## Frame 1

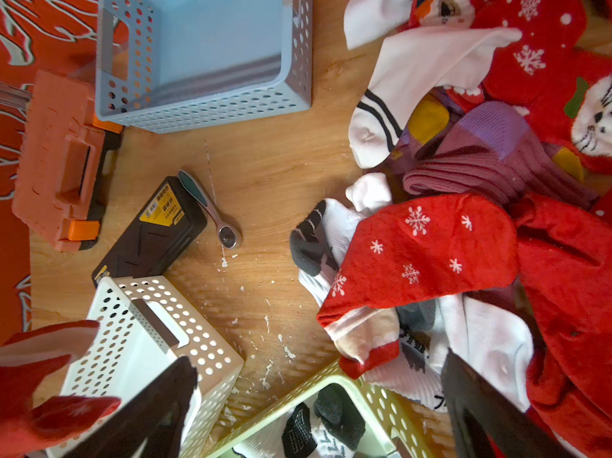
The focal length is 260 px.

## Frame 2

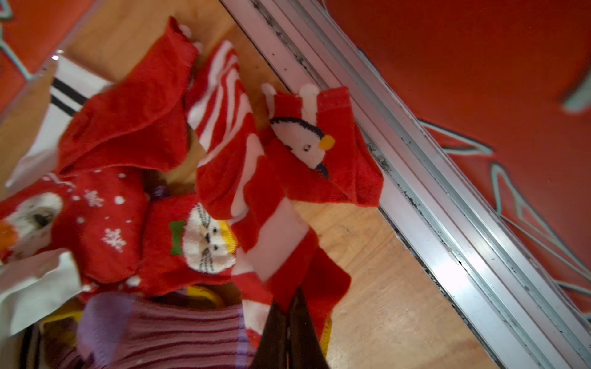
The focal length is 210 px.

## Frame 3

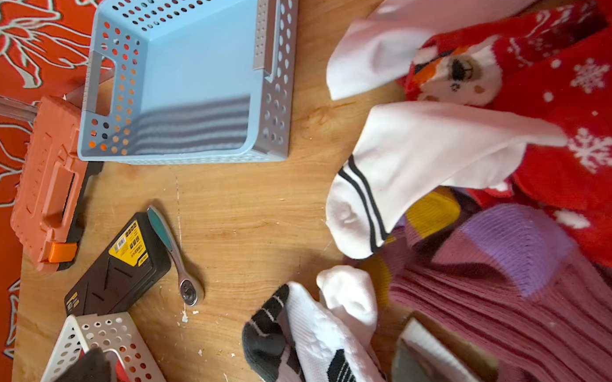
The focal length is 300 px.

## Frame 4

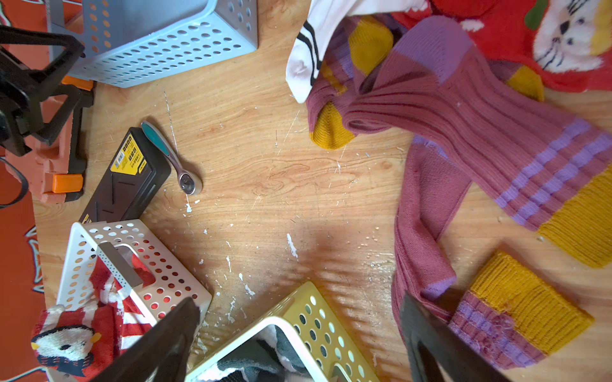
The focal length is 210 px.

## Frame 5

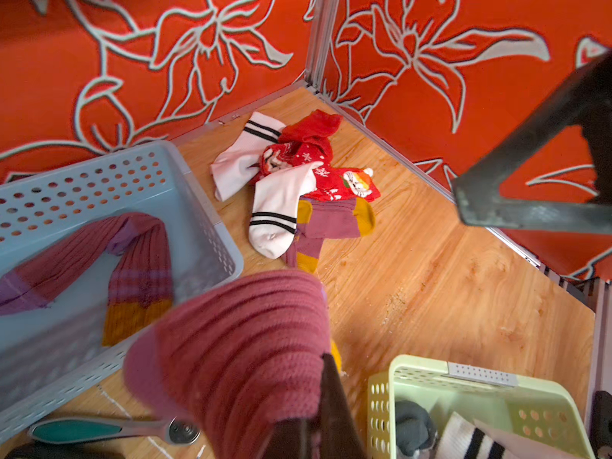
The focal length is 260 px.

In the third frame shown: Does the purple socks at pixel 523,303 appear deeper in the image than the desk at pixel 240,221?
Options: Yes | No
No
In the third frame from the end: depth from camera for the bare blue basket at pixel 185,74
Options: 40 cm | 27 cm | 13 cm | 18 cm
40 cm
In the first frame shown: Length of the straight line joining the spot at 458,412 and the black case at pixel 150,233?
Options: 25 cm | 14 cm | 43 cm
43 cm
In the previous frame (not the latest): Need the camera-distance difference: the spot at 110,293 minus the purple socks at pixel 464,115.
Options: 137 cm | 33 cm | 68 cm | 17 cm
17 cm
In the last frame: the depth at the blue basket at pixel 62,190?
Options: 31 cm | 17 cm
31 cm
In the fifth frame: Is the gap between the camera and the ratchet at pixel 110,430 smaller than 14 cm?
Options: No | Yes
No
